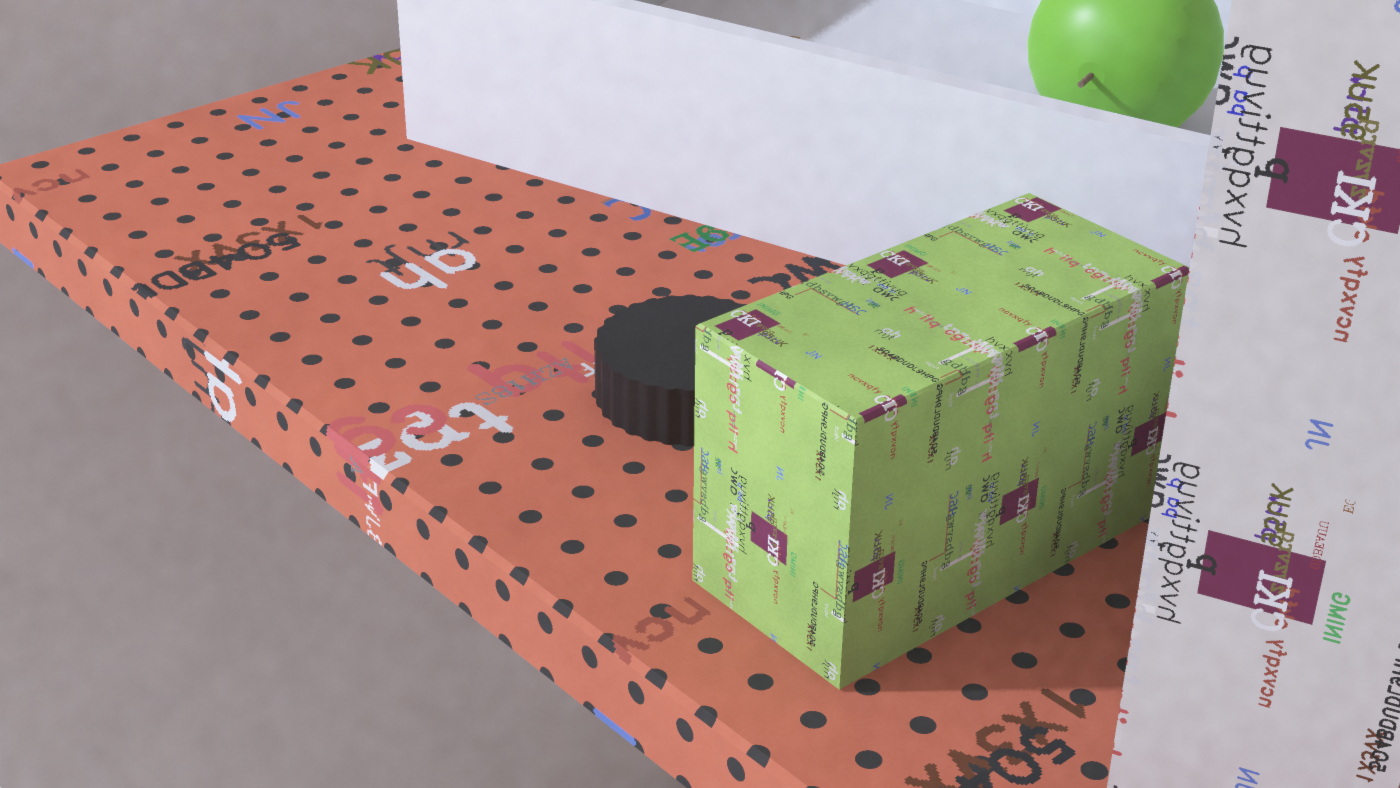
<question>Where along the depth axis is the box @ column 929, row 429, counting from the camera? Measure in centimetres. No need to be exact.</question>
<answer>48</answer>
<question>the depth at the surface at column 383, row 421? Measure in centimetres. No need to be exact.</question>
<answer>61</answer>
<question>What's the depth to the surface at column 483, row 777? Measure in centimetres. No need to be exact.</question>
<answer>128</answer>
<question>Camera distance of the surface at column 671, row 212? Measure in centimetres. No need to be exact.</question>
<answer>73</answer>
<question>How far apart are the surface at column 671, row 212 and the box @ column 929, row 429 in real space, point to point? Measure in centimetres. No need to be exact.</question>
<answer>27</answer>
